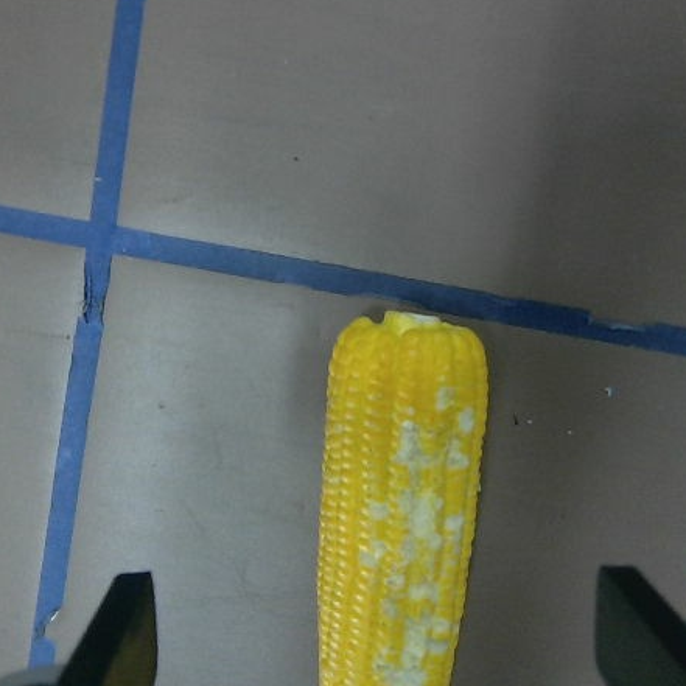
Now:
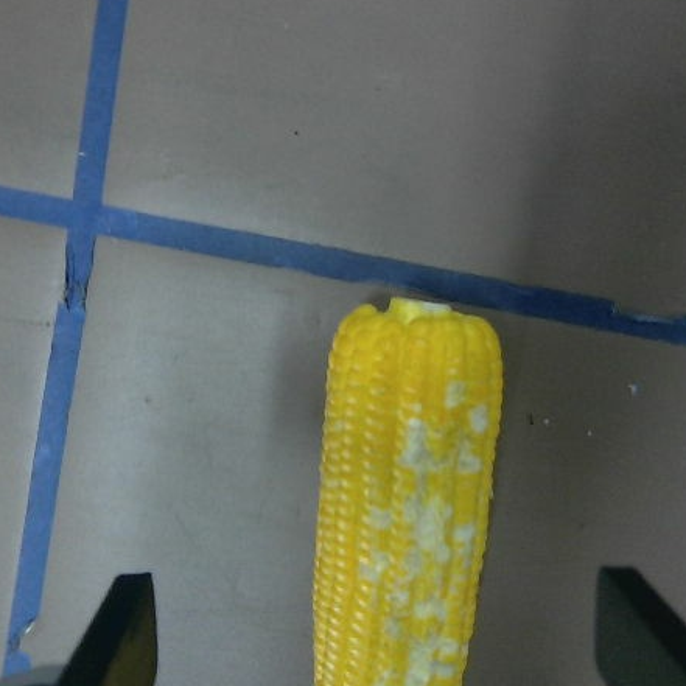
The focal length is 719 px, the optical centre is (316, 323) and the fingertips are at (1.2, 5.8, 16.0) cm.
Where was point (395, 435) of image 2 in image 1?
[391, 436]
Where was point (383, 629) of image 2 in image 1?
[381, 610]
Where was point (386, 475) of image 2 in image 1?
[383, 471]
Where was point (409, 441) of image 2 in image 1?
[403, 440]
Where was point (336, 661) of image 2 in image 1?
[339, 641]
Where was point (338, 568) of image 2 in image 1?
[340, 556]
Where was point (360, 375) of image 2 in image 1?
[358, 382]
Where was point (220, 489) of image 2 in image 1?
[229, 486]
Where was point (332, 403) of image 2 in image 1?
[332, 407]
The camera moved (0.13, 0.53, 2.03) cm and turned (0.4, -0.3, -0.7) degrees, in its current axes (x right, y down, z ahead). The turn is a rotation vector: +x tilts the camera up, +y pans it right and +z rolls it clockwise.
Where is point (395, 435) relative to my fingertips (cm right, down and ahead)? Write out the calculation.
Match in image 1: (391, 436)
Lens distortion: small
Corrected for the turn = (391, 436) rotated by (-0.4, 0.3, 0.7) degrees = (393, 442)
Disparity in y = 442 − 435 = 7 px, too small to triangulate
Estimated depth ≈ 19.5 cm
Right of the camera = (x − centre x) × depth ÷ focal length = (395 − 316) × 19.5 ÷ 719 = 2.1 cm
Down from the camera = (y − centre y) × depth ÷ focal length = (435 − 323) × 19.5 ÷ 719 = 3.0 cm
Offset = (right, down, depth) − fingertips = (2.1, 3.0, 19.5) − (1.2, 5.8, 16.0) = (0.9, -2.8, 3.5) cm
Between the fingers? no
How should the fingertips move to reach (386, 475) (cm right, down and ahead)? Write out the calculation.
Match in image 1: (383, 471)
Lens distortion: small
Corrected for the turn = (383, 471) rotated by (-0.4, 0.3, 0.7) degrees = (385, 477)
Disparity in y = 477 − 475 = 2 px, too small to triangulate
Estimated depth ≈ 19.6 cm
Right of the camera = (x − centre x) × depth ÷ focal length = (386 − 316) × 19.6 ÷ 719 = 1.9 cm
Down from the camera = (y − centre y) × depth ÷ focal length = (475 − 323) × 19.6 ÷ 719 = 4.1 cm
Offset = (right, down, depth) − fingertips = (1.9, 4.1, 19.6) − (1.2, 5.8, 16.0) = (0.7, -1.7, 3.6) cm
Between the fingers? no
